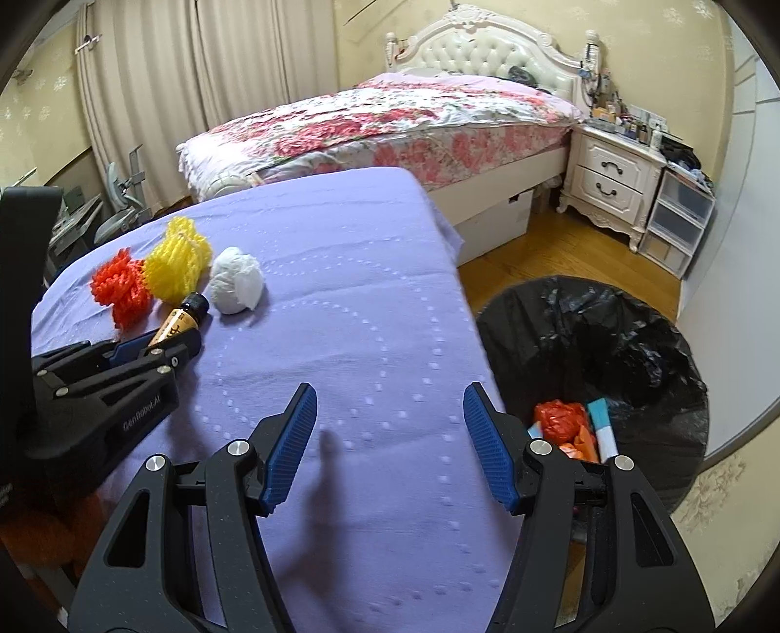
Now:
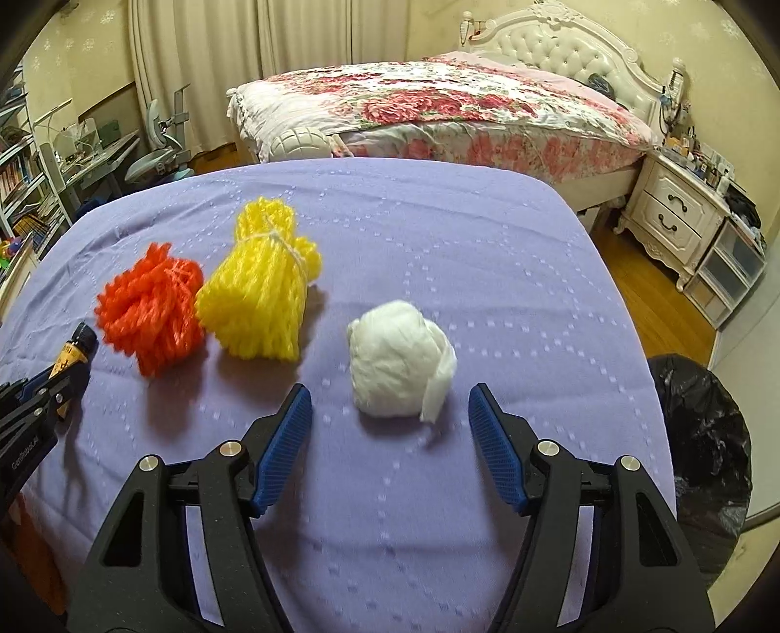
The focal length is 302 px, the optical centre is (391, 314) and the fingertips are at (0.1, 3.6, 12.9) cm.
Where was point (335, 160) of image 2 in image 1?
[243, 192]
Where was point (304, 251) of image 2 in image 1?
[199, 241]
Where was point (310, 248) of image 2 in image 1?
[202, 239]
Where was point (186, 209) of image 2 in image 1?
[144, 244]
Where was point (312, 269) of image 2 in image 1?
[205, 251]
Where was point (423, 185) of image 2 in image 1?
[293, 196]
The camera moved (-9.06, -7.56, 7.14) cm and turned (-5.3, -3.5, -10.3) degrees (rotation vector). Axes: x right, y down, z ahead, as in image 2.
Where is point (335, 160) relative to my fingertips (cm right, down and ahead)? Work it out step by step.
Match in image 1: (243, 192)
Lens distortion: too large to triangulate
Depth ≈ 27.6 cm
Right of the camera ≈ -5.7 cm
Down from the camera ≈ -15.7 cm
From the fingertips = (right, down, depth) - fingertips = (-5.7, -15.7, 27.6) - (0.1, 3.6, 12.9) = (-5.8, -19.3, 14.7) cm
Between the fingers? no
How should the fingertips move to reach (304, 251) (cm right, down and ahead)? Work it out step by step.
Match in image 1: (199, 241)
Lens distortion: too large to triangulate
Depth ≈ 13.6 cm
Right of the camera ≈ -4.1 cm
Down from the camera ≈ -3.0 cm
From the fingertips = (right, down, depth) - fingertips = (-4.1, -3.0, 13.6) - (0.1, 3.6, 12.9) = (-4.2, -6.6, 0.7) cm
Between the fingers? no
